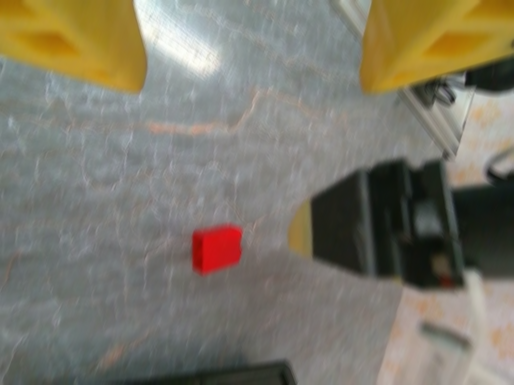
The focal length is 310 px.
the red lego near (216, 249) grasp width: 0.043 metres
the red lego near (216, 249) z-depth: 0.252 metres
